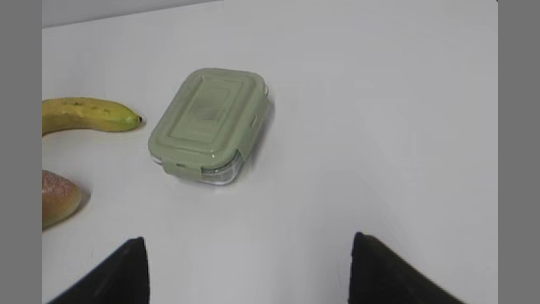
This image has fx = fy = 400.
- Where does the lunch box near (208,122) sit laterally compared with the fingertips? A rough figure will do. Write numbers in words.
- left by thirty-seven millimetres
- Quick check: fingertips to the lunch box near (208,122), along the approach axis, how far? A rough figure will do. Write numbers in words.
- three hundred nine millimetres
